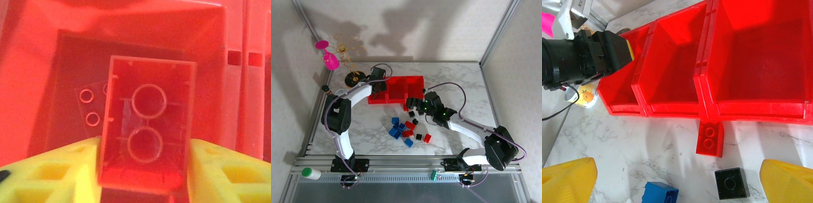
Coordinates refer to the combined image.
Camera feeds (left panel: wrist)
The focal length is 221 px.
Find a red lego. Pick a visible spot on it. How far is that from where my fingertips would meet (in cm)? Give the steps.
Where the fingertips would meet: at (145, 150), depth ≈ 9.5 cm
Red lego: at (146, 122), depth ≈ 8.1 cm
Ahead = object depth − fingertip depth = 8.1 − 9.5 = -1.4 cm
Right of the fingertips ≈ 0.0 cm
Down from the fingertips ≈ -1.5 cm
Distance = √(ahead² + right² + down²) = √((-1.4)² + 0.0² + (-1.5)²) = 2.1 cm
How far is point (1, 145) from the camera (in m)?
0.11
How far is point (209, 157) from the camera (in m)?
0.07
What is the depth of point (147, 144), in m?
0.08
